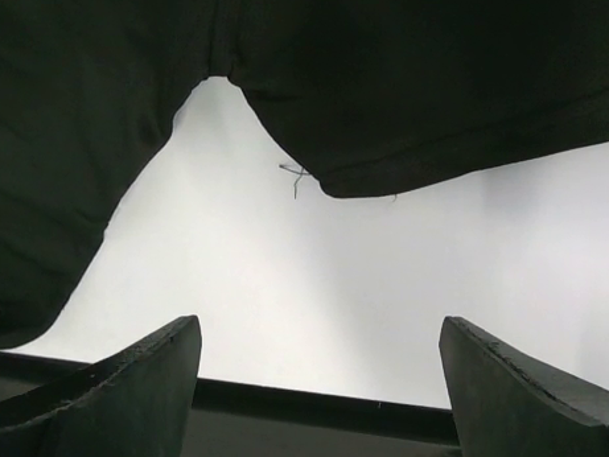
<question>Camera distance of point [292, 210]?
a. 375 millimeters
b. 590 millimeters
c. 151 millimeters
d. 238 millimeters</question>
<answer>d. 238 millimeters</answer>
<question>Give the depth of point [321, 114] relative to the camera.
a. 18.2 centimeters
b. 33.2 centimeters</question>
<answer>a. 18.2 centimeters</answer>
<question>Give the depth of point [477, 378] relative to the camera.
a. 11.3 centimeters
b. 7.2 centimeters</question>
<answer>a. 11.3 centimeters</answer>
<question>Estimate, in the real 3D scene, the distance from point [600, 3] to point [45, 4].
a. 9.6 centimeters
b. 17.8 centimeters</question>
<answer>b. 17.8 centimeters</answer>
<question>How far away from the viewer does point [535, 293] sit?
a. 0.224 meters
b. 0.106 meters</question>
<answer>a. 0.224 meters</answer>
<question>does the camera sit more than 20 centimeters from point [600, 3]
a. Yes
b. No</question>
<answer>b. No</answer>
